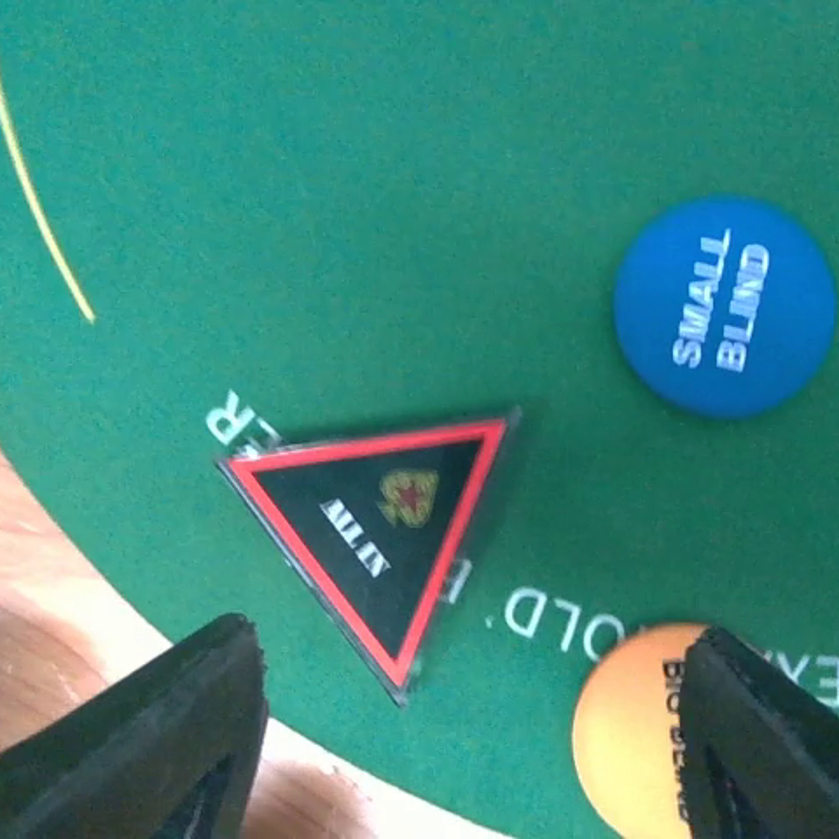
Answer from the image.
In a mirrored copy of the camera image, which side of the triangular token located at <367, 514> would the blue disc located at <724, 298> appear on: right or left?
Answer: Left.
When the blue disc located at <724, 298> is pulled away from the triangular token located at <367, 514>, which side of the blue disc located at <724, 298> goes first, left or right?
Answer: Right.
